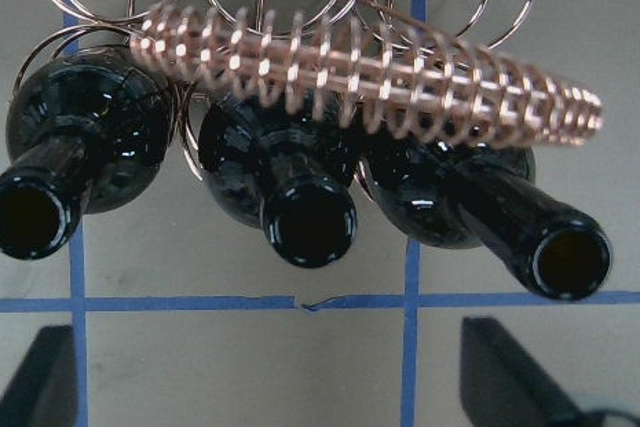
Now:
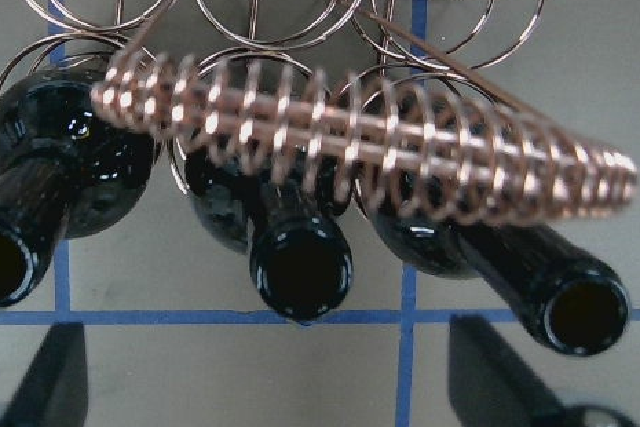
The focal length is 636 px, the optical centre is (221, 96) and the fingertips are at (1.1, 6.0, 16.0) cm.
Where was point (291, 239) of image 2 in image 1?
[301, 192]
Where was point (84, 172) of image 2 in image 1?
[106, 148]
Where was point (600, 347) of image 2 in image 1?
[586, 292]
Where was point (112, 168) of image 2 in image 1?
[130, 146]
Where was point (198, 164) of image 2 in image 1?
[211, 141]
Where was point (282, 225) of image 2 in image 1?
[292, 182]
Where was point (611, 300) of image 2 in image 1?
[594, 248]
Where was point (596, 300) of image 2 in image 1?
[581, 250]
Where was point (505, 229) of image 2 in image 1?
[496, 187]
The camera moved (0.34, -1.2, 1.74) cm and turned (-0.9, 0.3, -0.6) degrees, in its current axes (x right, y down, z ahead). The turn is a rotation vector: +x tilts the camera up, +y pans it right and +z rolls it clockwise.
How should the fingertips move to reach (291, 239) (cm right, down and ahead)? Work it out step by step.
Match in image 1: (301, 192)
Lens distortion: small
With the camera's turn undone = (301, 192) rotated by (0.9, -0.3, 0.6) degrees = (296, 183)
Shift in y = 183 - 239 = -56 px
Pixels from centre = 183 - 96 = 87 px
Depth = (focal length · move down - pixels from centre · move ahead) / shift = (636 · (-1.2) - 87 · 1.74) / (-56) = (-763.2 - 151.38) / (-56) = -914.58 / (-56) = 16.3 cm
Right of the camera = (x - centre x) · depth / focal length = (291 - 221) · 16.3 / 636 = 1.8 cm
Down from the camera = (y - centre y) · depth / focal length = (239 - 96) · 16.3 / 636 = 3.7 cm
From the fingertips = (right, down, depth) - fingertips = (1.8, 3.7, 16.3) - (1.1, 6.0, 16.0) = (0.7, -2.3, 0.3) cm
Between the fingers? no
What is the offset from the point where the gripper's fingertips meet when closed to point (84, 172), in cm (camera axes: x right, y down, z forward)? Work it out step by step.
Match in image 1: (106, 148)
Lens distortion: small
With the camera's turn undone = (106, 148) rotated by (0.9, -0.3, 0.6) degrees = (102, 137)
Shift in y = 137 - 172 = -35 px
Pixels from centre = 137 - 96 = 41 px
Depth = (focal length · move down - pixels from centre · move ahead) / shift = (636 · (-1.2) - 41 · 1.74) / (-35) = (-763.2 - 71.34) / (-35) = -834.54 / (-35) = 23.8 cm
Right of the camera = (x - centre x) · depth / focal length = (84 - 221) · 23.8 / 636 = -5.1 cm
Down from the camera = (y - centre y) · depth / focal length = (172 - 96) · 23.8 / 636 = 2.8 cm
From the fingertips = (right, down, depth) - fingertips = (-5.1, 2.8, 23.8) - (1.1, 6.0, 16.0) = (-6.2, -3.2, 7.8) cm
Between the fingers? no
